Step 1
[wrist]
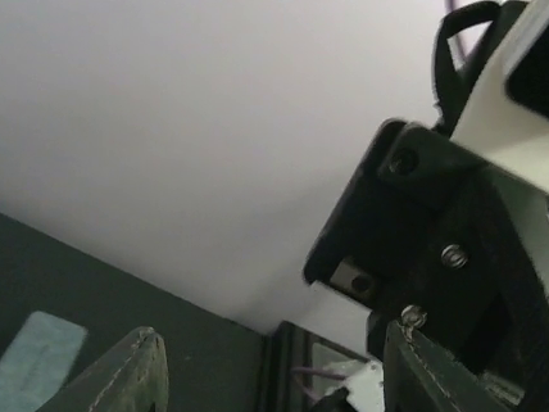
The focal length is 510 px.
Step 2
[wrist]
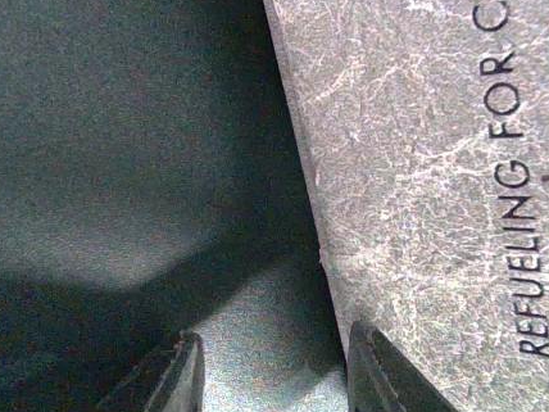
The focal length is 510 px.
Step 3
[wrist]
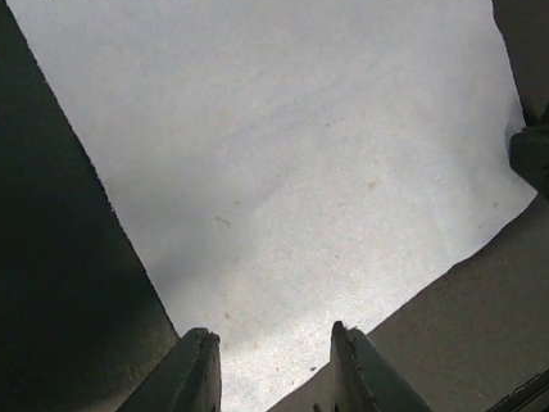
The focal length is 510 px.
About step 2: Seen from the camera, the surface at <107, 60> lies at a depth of 8.0cm.
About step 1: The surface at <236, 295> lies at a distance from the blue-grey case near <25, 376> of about 40.8cm.
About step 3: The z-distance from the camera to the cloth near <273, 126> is 13.5cm.
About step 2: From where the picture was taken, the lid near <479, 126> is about 7.5cm away.
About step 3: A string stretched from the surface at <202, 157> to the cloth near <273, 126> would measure 2.2cm.
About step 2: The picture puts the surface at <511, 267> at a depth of 8.1cm.
